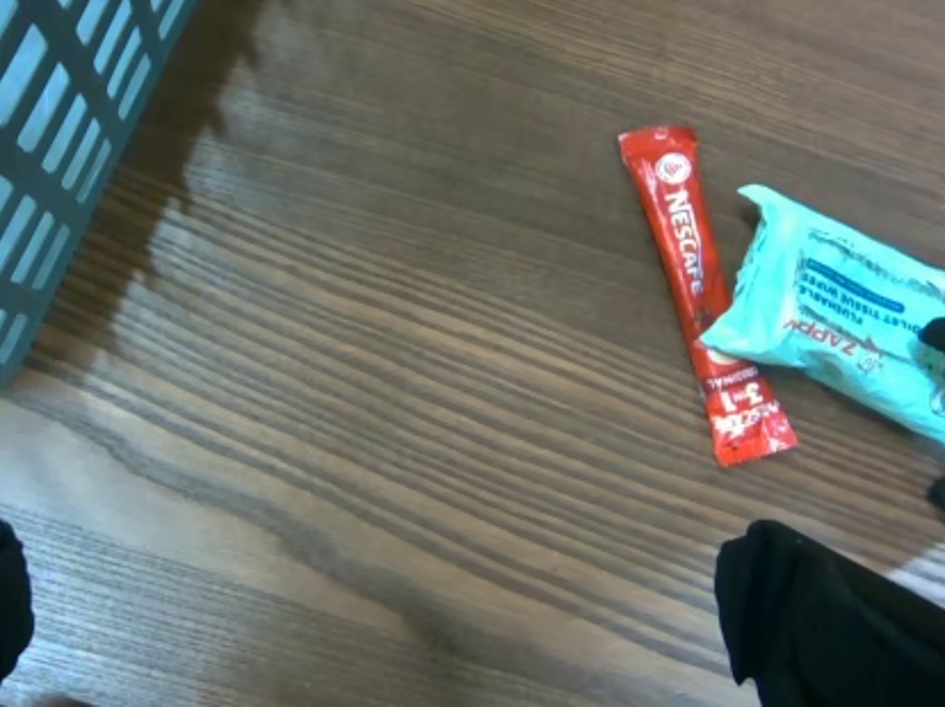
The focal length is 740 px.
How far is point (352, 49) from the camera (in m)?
0.342
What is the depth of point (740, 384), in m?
0.320
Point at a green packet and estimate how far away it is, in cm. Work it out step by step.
Pixel: (836, 297)
Endpoints: (832, 386), (889, 247)
Size in the image = √((889 − 832)² + (386 − 247)²) = 150 px
True size ≈ 6.6 cm
Distance from the camera = focal length × true size / size in the image = 740 × 6.6 / 150 = 32.6 cm
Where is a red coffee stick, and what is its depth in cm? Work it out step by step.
Pixel: (660, 149)
Endpoints: (656, 126), (759, 457)
Size in the image = √((759 − 656)² + (457 − 126)²) = 347 px
True size ≈ 15.4 cm
Distance from the camera = focal length × true size / size in the image = 740 × 15.4 / 347 = 32.8 cm
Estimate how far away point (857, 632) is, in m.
0.073
